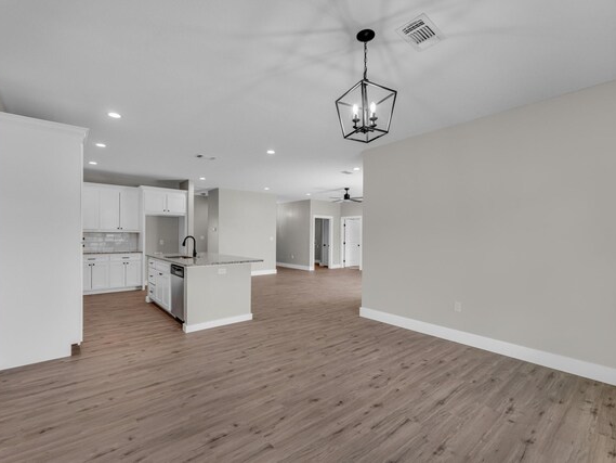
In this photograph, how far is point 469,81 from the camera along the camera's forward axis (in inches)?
109

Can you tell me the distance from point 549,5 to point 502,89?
1.12 meters

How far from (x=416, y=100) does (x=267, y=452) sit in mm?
3342

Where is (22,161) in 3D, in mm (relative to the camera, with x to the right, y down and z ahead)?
(-2843, -700, 2878)

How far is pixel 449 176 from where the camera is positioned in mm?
3893

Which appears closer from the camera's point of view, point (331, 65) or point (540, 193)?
point (331, 65)

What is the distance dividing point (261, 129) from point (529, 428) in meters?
3.99

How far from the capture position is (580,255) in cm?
295

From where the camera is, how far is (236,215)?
30.3 ft

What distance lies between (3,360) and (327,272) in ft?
27.4

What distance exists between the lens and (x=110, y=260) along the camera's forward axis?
646 cm

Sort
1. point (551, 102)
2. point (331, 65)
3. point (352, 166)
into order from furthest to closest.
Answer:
point (352, 166) → point (551, 102) → point (331, 65)

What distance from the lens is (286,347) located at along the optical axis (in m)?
3.52

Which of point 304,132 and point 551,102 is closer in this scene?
point 551,102

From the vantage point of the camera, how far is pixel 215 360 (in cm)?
312

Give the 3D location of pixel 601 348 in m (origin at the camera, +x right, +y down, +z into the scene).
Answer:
(2.73, 1.09, 2.84)

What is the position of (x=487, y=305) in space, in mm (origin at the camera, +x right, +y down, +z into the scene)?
(2107, 865, 3545)

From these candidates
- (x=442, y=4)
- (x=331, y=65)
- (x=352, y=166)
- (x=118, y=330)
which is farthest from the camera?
(x=352, y=166)

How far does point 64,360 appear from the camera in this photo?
3060mm

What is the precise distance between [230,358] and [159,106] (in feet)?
9.42

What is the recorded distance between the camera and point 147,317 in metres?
4.69

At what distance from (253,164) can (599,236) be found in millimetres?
5037

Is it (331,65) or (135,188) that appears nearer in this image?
(331,65)
